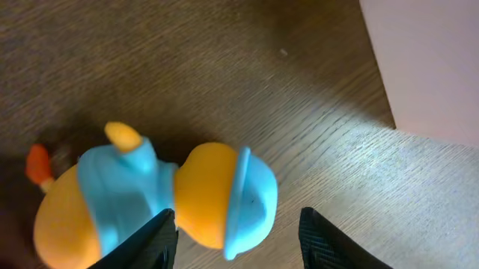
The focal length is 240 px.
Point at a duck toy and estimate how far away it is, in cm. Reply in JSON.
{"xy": [122, 185], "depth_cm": 10.0}
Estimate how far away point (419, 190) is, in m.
0.200
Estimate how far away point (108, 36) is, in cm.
12.1
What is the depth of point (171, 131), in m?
0.138
